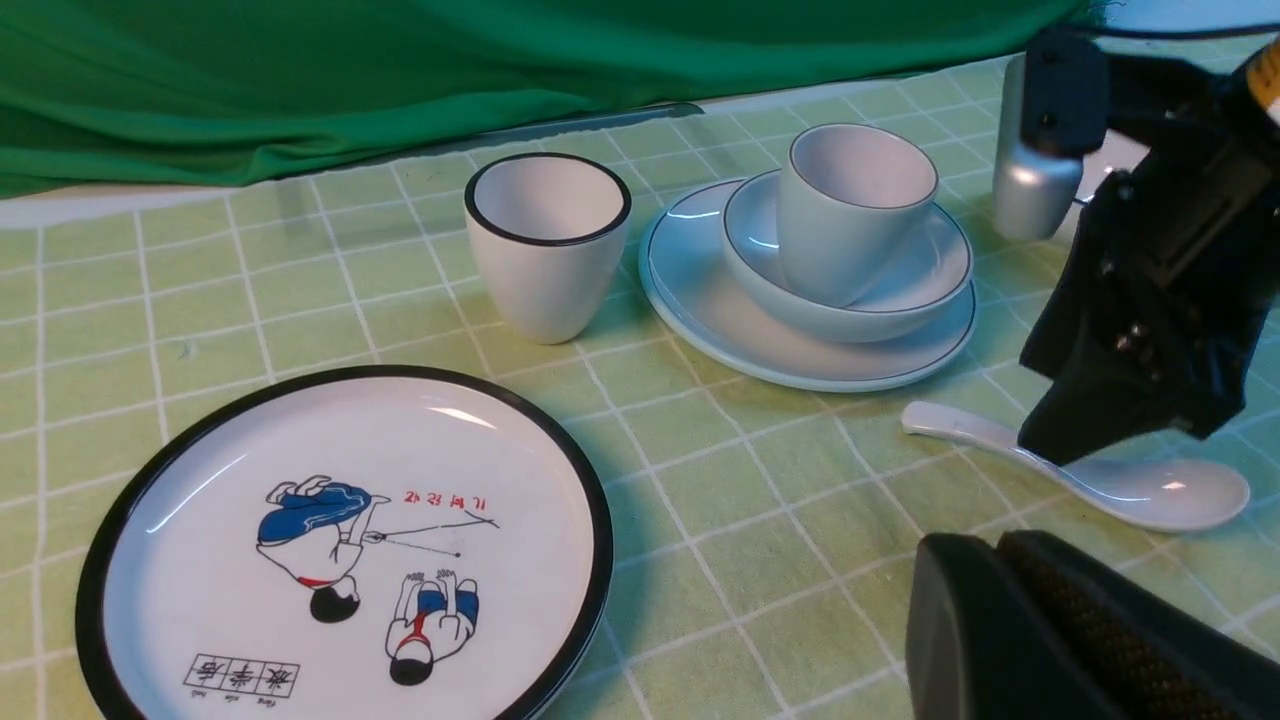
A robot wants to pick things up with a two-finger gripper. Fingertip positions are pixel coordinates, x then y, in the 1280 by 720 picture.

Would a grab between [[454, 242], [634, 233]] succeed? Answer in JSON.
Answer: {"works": true}

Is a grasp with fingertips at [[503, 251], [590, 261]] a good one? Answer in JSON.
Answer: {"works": false, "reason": "too_narrow"}

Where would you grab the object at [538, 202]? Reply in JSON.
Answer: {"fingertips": [[452, 246], [641, 250]]}

